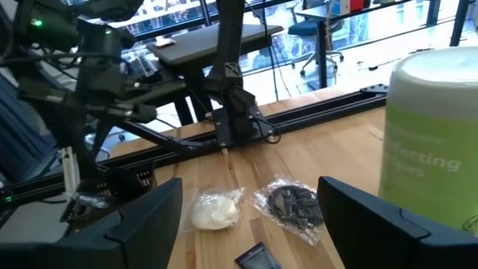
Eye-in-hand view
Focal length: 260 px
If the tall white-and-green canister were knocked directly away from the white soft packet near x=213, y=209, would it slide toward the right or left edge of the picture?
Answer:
right
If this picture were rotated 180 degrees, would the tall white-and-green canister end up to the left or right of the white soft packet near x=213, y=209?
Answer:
left
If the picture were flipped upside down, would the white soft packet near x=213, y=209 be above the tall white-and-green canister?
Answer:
yes
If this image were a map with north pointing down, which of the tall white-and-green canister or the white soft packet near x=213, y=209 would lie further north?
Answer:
the white soft packet
